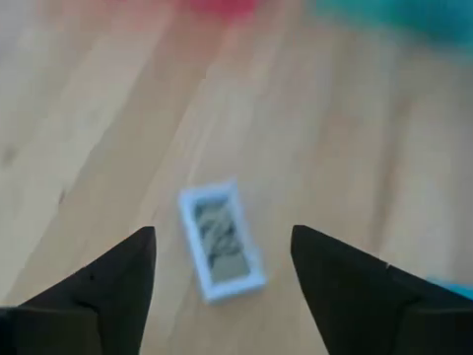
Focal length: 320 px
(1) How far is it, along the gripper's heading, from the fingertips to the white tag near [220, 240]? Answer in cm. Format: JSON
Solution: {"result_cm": 6.5}
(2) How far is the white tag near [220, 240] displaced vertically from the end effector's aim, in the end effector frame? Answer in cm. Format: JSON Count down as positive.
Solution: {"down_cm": 3.9}
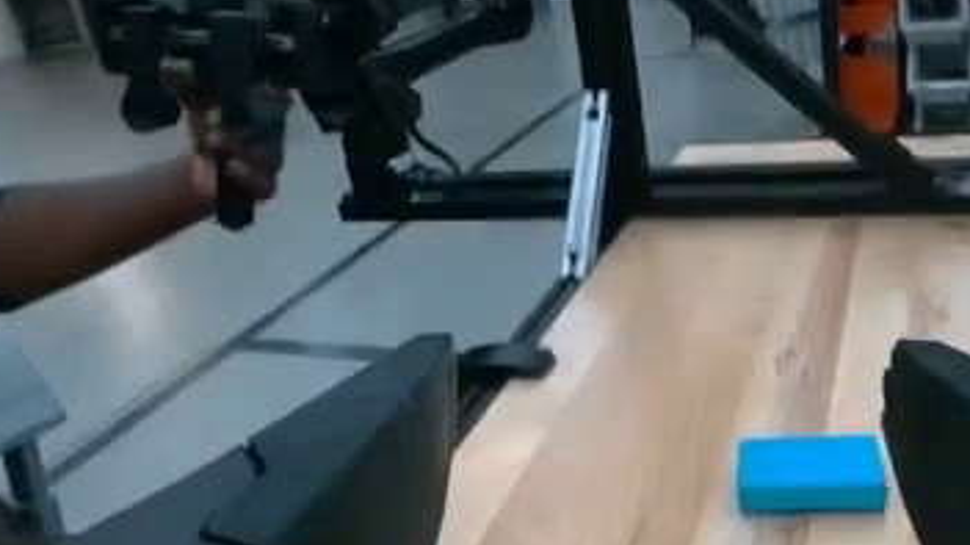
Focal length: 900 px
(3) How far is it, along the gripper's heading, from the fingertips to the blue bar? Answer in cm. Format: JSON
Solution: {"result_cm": 22.1}
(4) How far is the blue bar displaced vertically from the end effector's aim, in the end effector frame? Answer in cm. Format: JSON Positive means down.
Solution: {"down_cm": 18.2}
